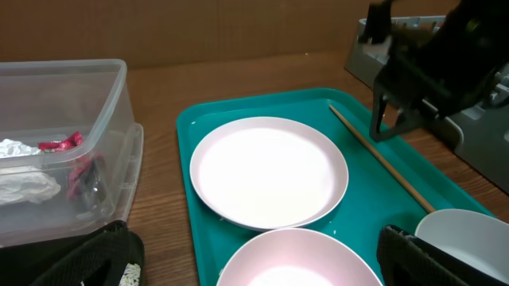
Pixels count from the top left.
Does the white plate seen at (269, 171) appear on the left or right relative to the tool tip? Tell me briefly.
Answer: Right.
What left/right and up/down correction puts the white bowl seen at (292, 257) dead ahead of the jaws (cm)? Answer in a sentence.
Answer: Slide 3 cm to the right and 11 cm down.
Tell me the distance from the viewpoint to the white bowl seen at (292, 257). I need it in cm. Answer in a sentence.
Answer: It's about 21 cm away.
